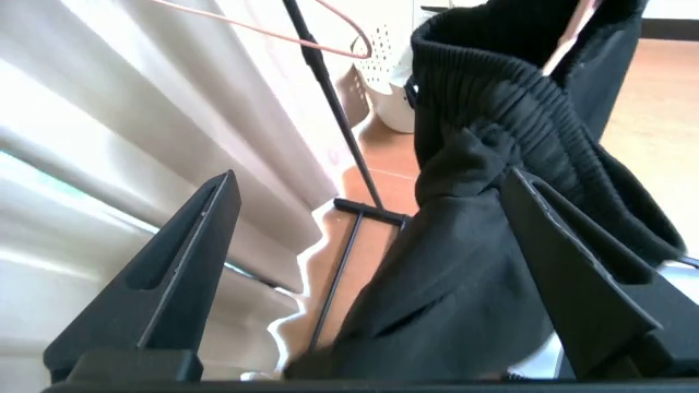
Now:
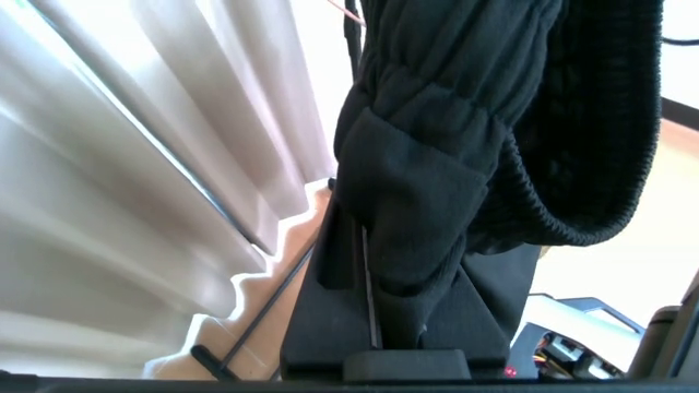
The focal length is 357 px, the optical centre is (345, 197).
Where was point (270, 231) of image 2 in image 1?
[290, 270]
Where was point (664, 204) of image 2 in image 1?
[679, 122]
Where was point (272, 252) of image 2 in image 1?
[299, 290]
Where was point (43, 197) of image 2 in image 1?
[49, 321]
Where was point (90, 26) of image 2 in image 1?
[42, 138]
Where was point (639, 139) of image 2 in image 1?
moved
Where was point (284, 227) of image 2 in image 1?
[304, 260]
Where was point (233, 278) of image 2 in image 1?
[269, 328]
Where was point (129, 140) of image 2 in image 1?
[120, 234]
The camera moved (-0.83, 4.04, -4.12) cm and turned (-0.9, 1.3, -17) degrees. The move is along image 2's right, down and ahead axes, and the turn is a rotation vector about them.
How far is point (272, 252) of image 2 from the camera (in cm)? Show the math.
Same point in image 1: (299, 290)
Lens distortion: small
Corrected for the turn = (299, 290) rotated by (0.9, -1.3, 17) degrees = (267, 266)
Disparity in y = 266 − 252 = 14 px
Pixels from centre = 266 − 197 = 69 px
Depth = (focal length × move down − pixels from centre × move ahead) ÷ disparity = (357 × 4.04 − 69 × (-4.12)) ÷ 14 = (1442.28 − (-284.28)) ÷ 14 = 1726.56 ÷ 14 = 123.3 cm
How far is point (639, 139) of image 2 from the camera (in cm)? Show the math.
Same point in image 1: it moved, so can't triangulate
Depth ≈ 13.8 cm
